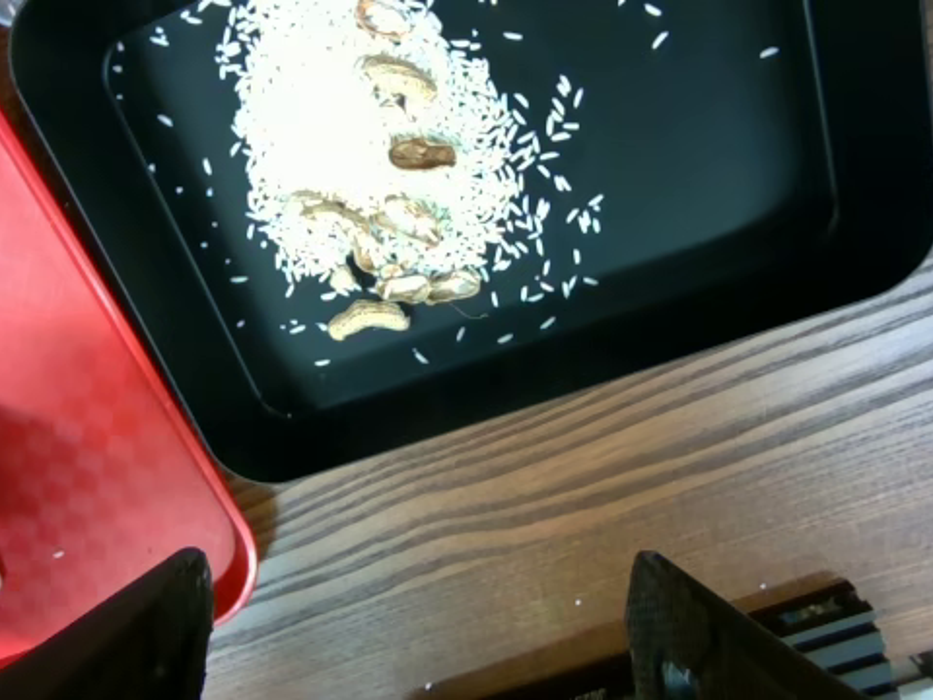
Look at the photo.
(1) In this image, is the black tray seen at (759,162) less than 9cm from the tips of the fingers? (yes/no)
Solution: no
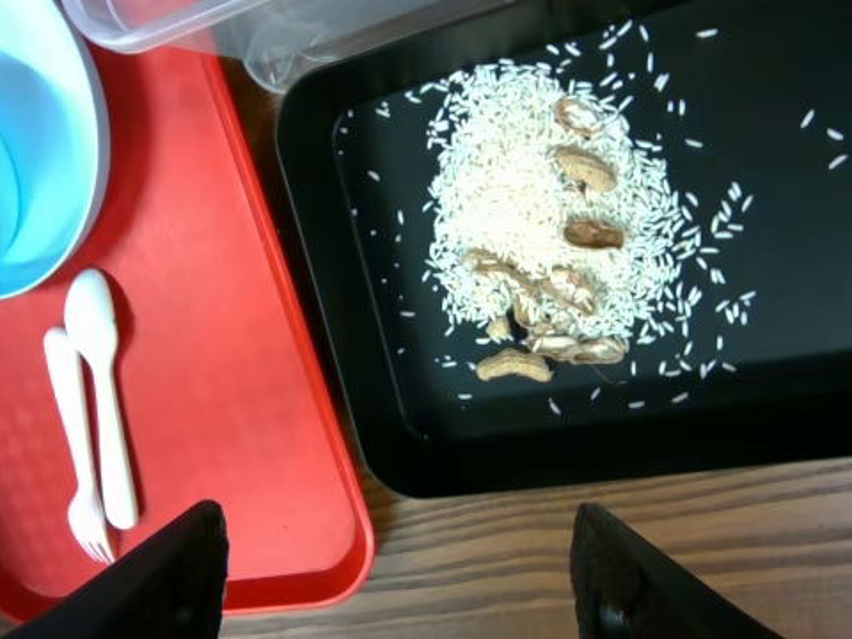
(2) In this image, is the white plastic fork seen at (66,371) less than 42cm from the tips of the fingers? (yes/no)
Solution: yes
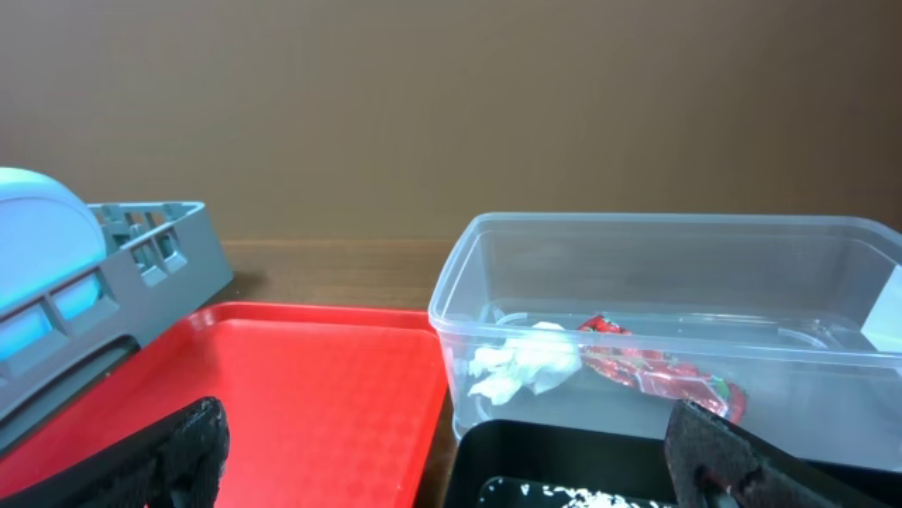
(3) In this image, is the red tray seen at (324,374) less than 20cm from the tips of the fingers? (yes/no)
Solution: no
